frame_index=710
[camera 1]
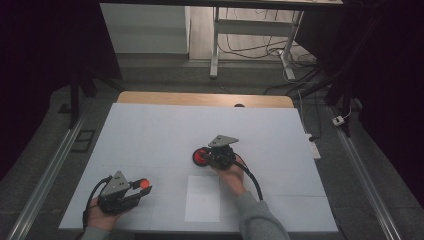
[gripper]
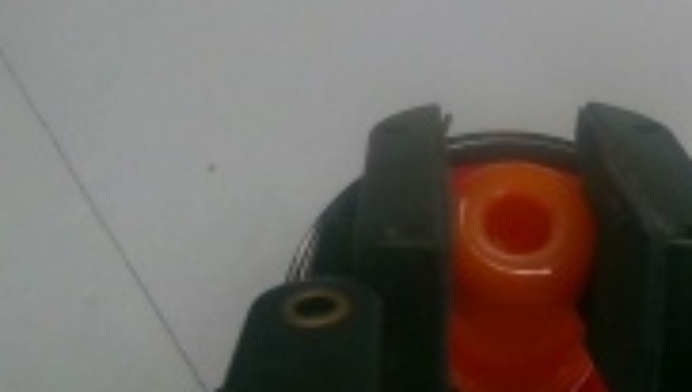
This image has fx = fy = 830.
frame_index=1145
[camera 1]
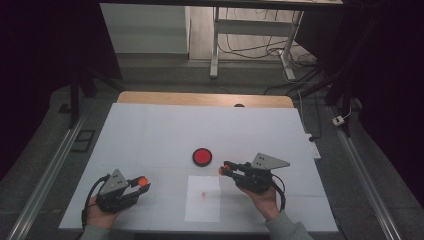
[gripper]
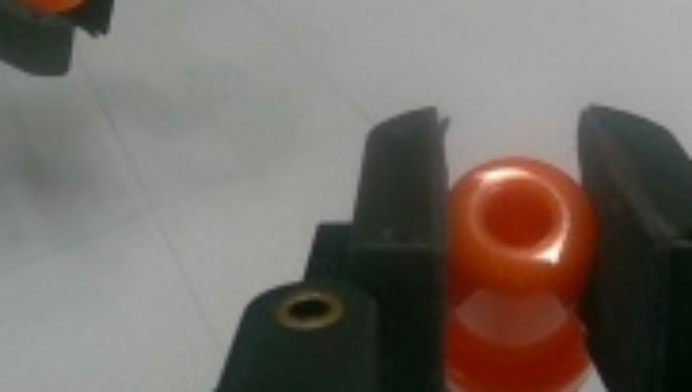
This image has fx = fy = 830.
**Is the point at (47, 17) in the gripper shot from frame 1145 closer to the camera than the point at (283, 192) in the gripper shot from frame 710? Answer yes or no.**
no

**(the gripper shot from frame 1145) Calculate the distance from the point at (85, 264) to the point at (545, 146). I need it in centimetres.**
17.2 cm

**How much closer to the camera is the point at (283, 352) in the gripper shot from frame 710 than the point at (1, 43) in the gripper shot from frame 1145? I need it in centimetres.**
21.3 cm

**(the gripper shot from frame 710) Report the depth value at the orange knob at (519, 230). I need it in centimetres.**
9.3 cm

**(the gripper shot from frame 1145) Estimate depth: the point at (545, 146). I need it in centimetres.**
30.5 cm

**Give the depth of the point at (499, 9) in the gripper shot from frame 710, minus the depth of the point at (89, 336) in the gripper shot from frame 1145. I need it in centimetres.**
-10.2 cm

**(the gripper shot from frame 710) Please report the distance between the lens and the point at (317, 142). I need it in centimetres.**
16.1 cm

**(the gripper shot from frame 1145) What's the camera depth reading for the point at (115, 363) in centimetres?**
26.7 cm

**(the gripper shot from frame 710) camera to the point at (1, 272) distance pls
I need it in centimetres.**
15.2 cm

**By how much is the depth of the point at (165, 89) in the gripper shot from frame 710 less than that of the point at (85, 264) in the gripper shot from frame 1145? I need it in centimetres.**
13.6 cm

